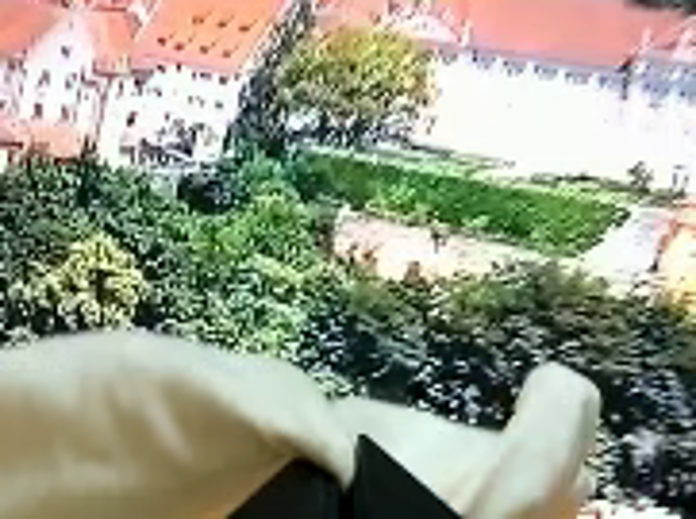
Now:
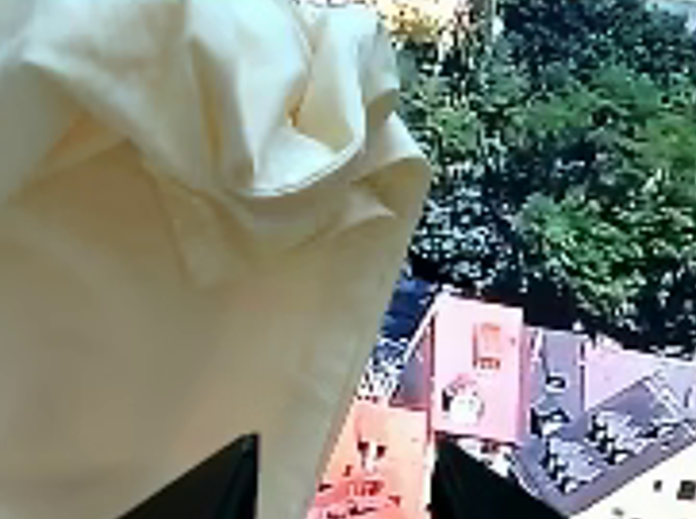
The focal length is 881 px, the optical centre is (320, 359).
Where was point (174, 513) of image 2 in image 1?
on the gripper
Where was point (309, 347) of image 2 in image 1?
out of view
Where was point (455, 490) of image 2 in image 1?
on the gripper
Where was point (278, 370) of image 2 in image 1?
out of view
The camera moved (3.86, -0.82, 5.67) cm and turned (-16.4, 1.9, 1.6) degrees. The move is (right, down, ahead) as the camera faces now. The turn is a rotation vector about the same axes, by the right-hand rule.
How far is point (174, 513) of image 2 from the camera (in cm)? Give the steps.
Same point in image 1: it moves with the camera, so can't triangulate
Estimated depth ≈ 12.8 cm
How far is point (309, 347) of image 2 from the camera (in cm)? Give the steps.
Same point in image 1: out of view, so can't triangulate
Estimated depth ≈ 35.2 cm
